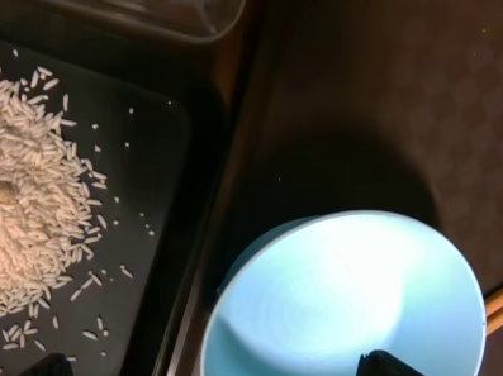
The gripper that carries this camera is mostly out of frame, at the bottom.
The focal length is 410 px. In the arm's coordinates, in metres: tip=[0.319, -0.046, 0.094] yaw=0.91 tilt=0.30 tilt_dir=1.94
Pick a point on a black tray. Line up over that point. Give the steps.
Black tray: at (147, 165)
Where the gripper would land: (178, 258)
Gap right in the picture ≈ -0.013 m
Gap up in the picture ≈ 0.043 m
Picture right, in the arm's axes = (cos(yaw), sin(yaw)) = (cos(0.91), sin(0.91)) = (0.614, 0.790)
Picture up, in the arm's axes = (-sin(yaw), cos(yaw)) = (-0.790, 0.614)
Move = gap right × picture right + gap up × picture up = -0.013 × (0.614, 0.790) + 0.043 × (-0.790, 0.614) = (-0.042, 0.016) m
New position = tip + move = (0.319, -0.046) + (-0.042, 0.016) = (0.277, -0.030) m
Length of the move = √((-0.042)² + 0.016²) = 0.045 m
Lined up already (within 0.02 m)? 0.045 ≥ 0.02, so no
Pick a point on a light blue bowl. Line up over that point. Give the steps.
Light blue bowl: at (342, 315)
Where the gripper would land: (178, 258)
Gap right in the picture ≈ 0.083 m
Gap up in the picture ≈ -0.032 m
Picture right, in the arm's axes = (cos(yaw), sin(yaw)) = (cos(0.91), sin(0.91)) = (0.614, 0.790)
Picture up, in the arm's axes = (-sin(yaw), cos(yaw)) = (-0.790, 0.614)
Move = gap right × picture right + gap up × picture up = 0.083 × (0.614, 0.790) + (-0.032) × (-0.790, 0.614) = (0.076, 0.046) m
New position = tip + move = (0.319, -0.046) + (0.076, 0.046) = (0.395, 0.000) m
Length of the move = √(0.076² + 0.046²) = 0.089 m
Lined up already (within 0.02 m)? 0.089 ≥ 0.02, so no
